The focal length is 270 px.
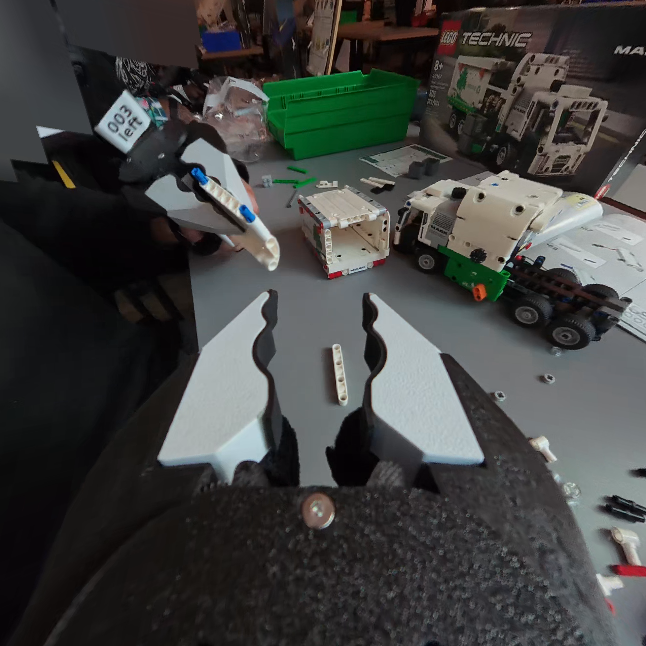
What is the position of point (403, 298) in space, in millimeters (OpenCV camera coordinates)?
(86, -26, 289)

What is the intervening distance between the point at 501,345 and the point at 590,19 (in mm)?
409

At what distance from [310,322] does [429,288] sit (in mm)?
136

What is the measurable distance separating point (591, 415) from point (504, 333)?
83 mm

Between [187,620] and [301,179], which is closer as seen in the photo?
[187,620]

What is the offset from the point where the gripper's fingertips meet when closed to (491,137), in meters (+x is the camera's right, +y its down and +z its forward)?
(0.285, -0.298, 0.306)

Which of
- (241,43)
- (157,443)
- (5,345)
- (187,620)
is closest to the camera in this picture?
(187,620)

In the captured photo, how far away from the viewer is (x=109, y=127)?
21.8 cm

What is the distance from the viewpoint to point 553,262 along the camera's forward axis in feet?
0.993

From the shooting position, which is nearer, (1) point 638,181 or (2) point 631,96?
(2) point 631,96

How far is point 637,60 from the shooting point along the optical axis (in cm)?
29.7

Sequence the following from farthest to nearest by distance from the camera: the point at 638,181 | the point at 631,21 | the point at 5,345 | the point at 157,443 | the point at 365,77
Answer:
1. the point at 365,77
2. the point at 638,181
3. the point at 631,21
4. the point at 5,345
5. the point at 157,443

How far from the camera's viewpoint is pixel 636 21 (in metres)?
0.289

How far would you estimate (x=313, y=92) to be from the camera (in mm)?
650

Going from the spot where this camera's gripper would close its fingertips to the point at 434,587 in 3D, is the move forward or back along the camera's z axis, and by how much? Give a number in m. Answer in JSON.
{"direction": "back", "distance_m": 0.111}

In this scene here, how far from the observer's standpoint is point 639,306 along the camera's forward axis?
0.861ft

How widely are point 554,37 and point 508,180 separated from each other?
294mm

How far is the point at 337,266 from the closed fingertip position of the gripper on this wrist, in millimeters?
162

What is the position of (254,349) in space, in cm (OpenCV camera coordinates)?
(-2.4, 0.9, 9.4)

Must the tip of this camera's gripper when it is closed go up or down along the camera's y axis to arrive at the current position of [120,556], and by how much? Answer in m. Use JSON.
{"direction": "down", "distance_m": 0.053}

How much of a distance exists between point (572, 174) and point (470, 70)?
0.243 meters

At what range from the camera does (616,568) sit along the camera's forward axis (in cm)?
14.5

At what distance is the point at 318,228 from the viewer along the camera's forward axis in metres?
0.292

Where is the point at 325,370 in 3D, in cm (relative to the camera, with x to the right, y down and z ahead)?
(0.2, 4.1, 23.6)

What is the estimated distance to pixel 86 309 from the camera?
0.889 ft

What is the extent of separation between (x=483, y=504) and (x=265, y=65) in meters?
3.357
